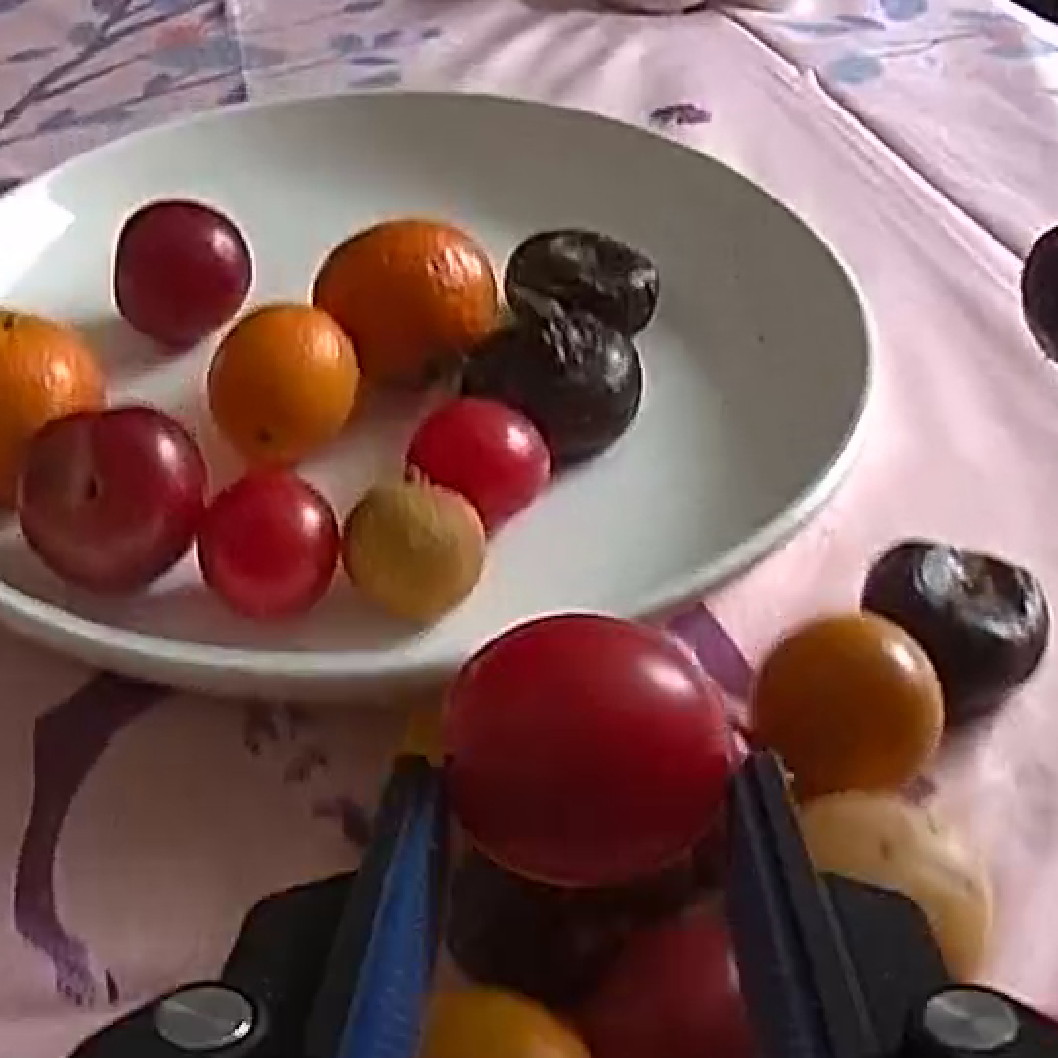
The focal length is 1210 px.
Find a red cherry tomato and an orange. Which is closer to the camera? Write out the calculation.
Red cherry tomato: pixel (593, 749), depth: about 11.4 cm
Orange: pixel (6, 370), depth: about 24.6 cm
Compare the depths: 11.4 < 24.6
Answer: red cherry tomato
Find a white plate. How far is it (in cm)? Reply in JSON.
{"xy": [755, 352], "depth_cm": 32.7}
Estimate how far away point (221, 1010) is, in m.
0.078
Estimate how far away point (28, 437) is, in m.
0.247
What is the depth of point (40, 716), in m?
0.229
